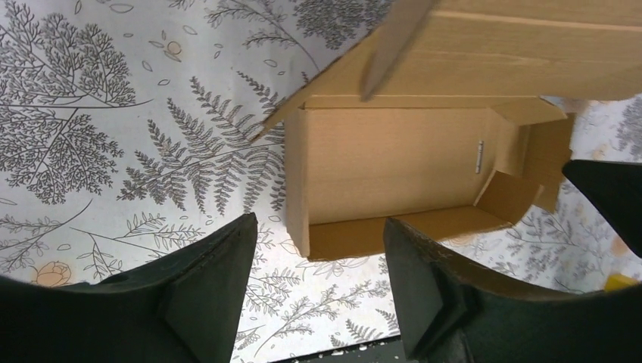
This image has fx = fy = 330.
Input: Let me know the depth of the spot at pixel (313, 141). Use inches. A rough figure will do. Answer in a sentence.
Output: That's 9 inches.
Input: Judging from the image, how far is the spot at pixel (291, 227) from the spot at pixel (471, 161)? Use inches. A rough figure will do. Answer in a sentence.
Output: The distance is about 7 inches.
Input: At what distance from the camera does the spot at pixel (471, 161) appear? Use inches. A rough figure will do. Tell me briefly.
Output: Depth: 11 inches.
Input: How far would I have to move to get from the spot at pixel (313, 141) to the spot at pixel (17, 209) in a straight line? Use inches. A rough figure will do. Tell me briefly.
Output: Straight line: 7 inches.
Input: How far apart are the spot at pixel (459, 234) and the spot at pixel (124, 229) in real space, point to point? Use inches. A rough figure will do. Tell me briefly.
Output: Just about 9 inches.
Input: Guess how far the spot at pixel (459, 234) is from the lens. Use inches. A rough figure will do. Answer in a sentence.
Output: It's 10 inches away.
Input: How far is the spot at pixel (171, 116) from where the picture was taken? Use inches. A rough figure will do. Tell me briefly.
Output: Roughly 8 inches from the viewpoint.
